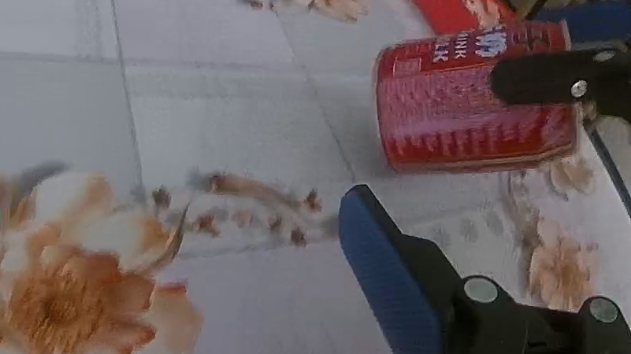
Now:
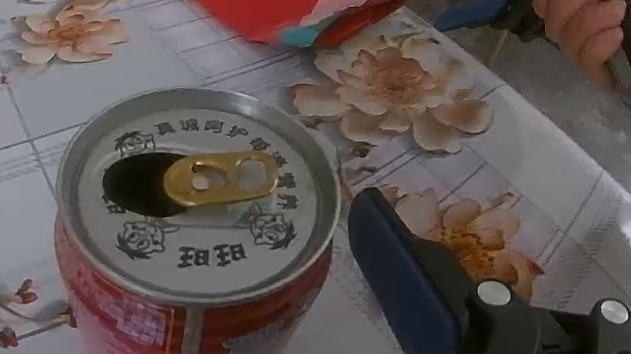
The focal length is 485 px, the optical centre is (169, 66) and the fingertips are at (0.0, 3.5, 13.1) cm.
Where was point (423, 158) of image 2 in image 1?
[554, 195]
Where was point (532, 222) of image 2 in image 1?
[604, 271]
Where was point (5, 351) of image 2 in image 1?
[296, 249]
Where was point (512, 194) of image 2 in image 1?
[598, 246]
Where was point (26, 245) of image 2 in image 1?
[307, 161]
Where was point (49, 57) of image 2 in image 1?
[307, 1]
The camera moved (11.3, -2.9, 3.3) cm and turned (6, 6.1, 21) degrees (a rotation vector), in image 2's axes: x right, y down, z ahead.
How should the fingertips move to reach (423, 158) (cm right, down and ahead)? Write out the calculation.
In image 1: (554, 195)
Lens distortion: too large to triangulate
Estimated depth ≈ 21.9 cm
Right of the camera ≈ 12.9 cm
Down from the camera ≈ 4.7 cm
From the fingertips = (right, down, depth) - fingertips = (12.9, 4.7, 21.9) - (0.0, 3.5, 13.1) = (12.9, 1.2, 8.8) cm
If I closed now, would that point be between the fingertips? no
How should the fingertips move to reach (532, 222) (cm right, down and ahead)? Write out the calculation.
In image 1: (604, 271)
Lens distortion: too large to triangulate
Estimated depth ≈ 18.0 cm
Right of the camera ≈ 17.8 cm
Down from the camera ≈ 7.7 cm
From the fingertips = (right, down, depth) - fingertips = (17.8, 7.7, 18.0) - (0.0, 3.5, 13.1) = (17.8, 4.2, 4.9) cm
If I closed now, would that point be between the fingertips? no
